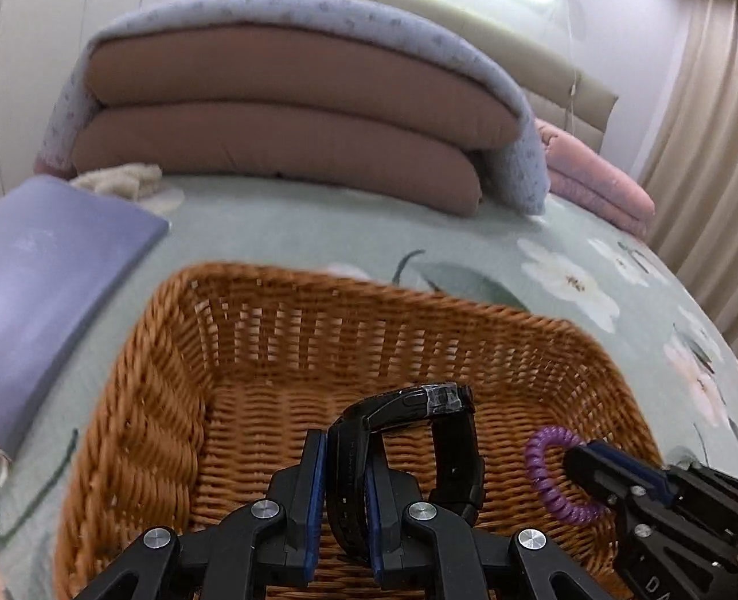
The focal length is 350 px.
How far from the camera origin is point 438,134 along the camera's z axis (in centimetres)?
46.3

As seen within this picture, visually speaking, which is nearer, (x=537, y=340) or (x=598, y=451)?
(x=598, y=451)

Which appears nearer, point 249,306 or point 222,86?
point 249,306

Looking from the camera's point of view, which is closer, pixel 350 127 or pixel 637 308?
pixel 350 127

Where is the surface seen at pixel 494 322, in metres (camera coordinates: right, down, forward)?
(0.076, 0.012, 0.206)

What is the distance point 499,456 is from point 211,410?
16.3 cm

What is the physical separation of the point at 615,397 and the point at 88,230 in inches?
16.46

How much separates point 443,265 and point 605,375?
0.208 m

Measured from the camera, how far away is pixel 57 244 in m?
0.196

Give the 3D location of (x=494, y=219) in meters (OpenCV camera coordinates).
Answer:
(0.209, -0.137, 0.556)

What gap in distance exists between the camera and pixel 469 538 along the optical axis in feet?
0.204

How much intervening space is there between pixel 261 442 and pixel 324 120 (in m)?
0.396

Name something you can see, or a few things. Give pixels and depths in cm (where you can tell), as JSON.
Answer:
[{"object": "pink blanket", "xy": [596, 180], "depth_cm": 99.1}, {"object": "lavender box", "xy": [11, 307]}, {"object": "black watch", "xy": [413, 401], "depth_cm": 11.3}, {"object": "brown wicker basket", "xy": [149, 416], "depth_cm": 11.4}, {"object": "tie", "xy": [545, 462]}, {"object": "floral bedspread", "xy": [556, 278], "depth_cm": 44.9}]

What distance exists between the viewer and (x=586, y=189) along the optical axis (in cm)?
102.6

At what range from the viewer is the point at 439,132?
46.0cm

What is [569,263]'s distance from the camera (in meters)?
0.521

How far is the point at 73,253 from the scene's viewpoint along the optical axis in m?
0.202

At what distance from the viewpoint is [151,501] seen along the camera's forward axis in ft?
0.324
